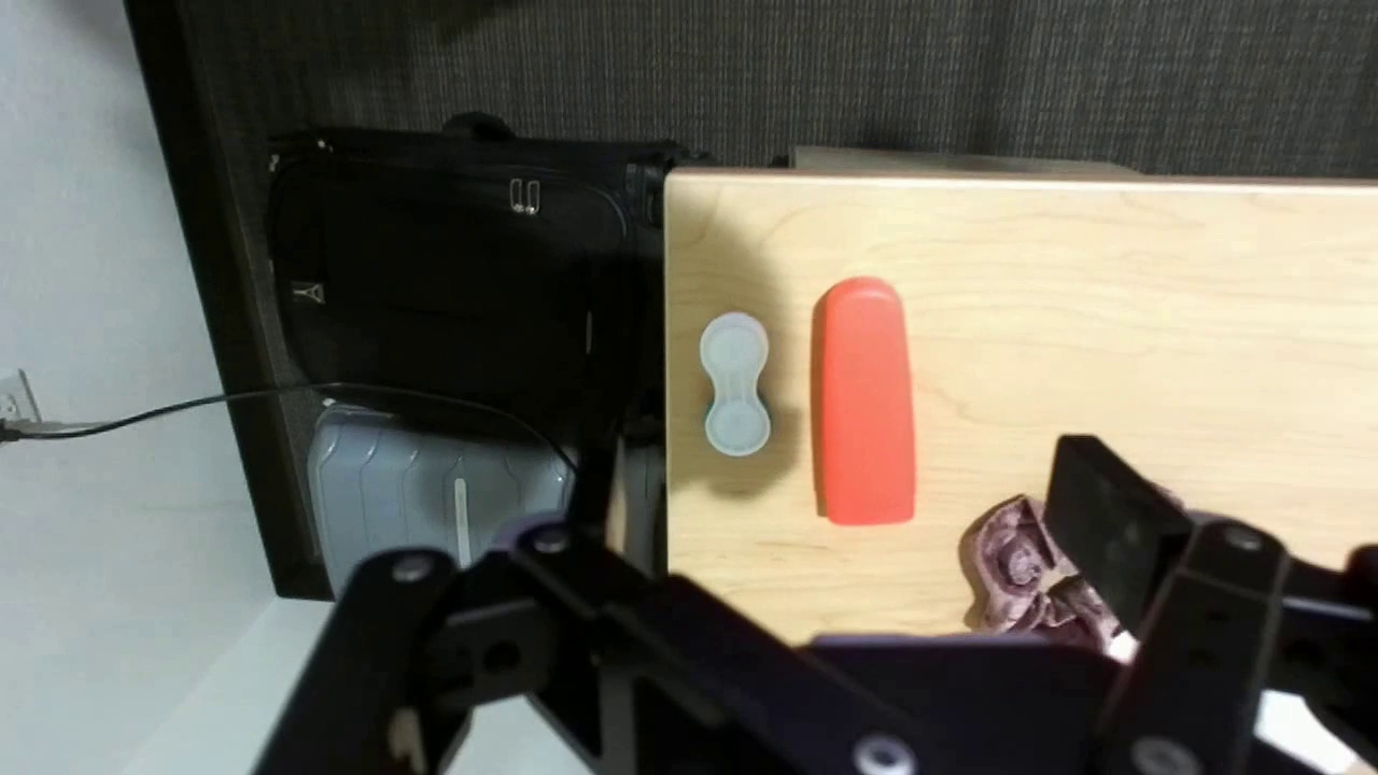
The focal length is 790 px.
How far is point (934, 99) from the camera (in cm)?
102.9
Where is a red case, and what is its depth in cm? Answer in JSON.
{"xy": [869, 405], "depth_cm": 34.4}
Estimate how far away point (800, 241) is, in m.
0.339
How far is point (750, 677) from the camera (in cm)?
8.2
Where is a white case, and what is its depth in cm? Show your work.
Pixel: (734, 384)
Edges: (733, 312), (735, 456)
Size in the image = √((735 − 733)² + (456 − 312)²) = 144 px
Real size ≈ 6.8 cm
Distance from the camera = focal length × real size ÷ size in the image = 790 × 6.8 ÷ 144 = 37.3 cm
